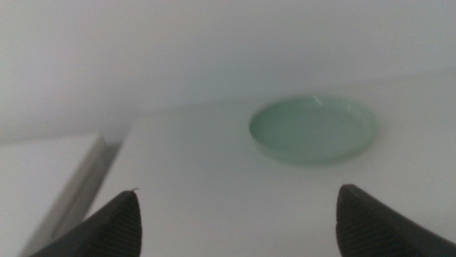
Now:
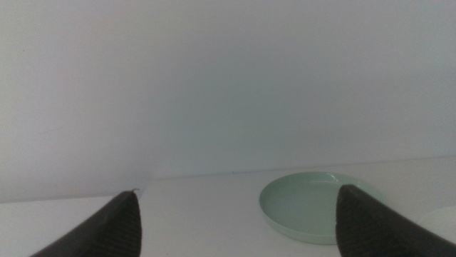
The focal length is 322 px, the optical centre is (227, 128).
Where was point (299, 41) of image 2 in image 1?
out of view
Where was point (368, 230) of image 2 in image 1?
on the gripper
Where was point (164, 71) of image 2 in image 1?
[150, 29]
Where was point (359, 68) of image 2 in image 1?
[355, 14]
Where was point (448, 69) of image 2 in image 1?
[448, 12]
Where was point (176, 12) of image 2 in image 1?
out of view
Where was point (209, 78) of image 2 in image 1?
[198, 34]
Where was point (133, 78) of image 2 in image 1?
[118, 38]
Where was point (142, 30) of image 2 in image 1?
out of view
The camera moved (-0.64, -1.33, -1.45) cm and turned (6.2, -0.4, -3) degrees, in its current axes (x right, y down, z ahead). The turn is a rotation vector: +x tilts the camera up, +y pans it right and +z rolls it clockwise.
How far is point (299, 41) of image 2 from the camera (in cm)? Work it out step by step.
Same point in image 1: out of view, so can't triangulate
Depth by eye ≈ 57.9 cm
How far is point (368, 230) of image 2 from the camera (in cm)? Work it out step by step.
Same point in image 1: it moves with the camera, so can't triangulate
Depth by eye ≈ 9.5 cm
